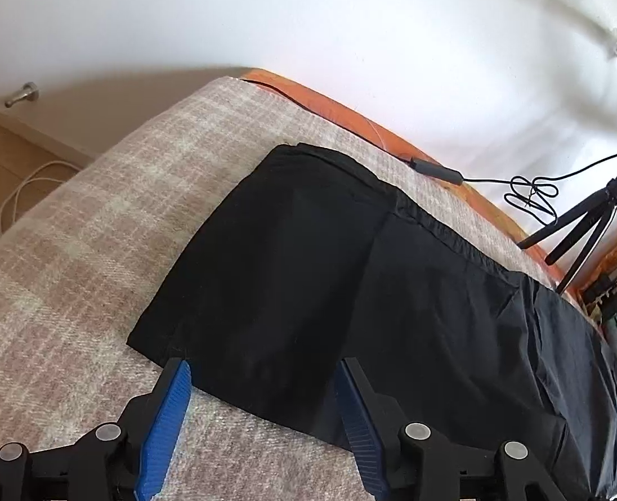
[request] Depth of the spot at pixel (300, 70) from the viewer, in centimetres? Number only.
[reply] 42.7
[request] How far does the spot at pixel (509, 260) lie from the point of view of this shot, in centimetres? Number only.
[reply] 36.3
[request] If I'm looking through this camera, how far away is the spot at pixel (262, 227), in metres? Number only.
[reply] 0.197
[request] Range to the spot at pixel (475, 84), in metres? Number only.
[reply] 0.377
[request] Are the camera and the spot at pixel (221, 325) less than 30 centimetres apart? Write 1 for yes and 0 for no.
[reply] 1
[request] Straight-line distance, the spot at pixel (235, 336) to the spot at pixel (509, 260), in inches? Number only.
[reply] 13.6
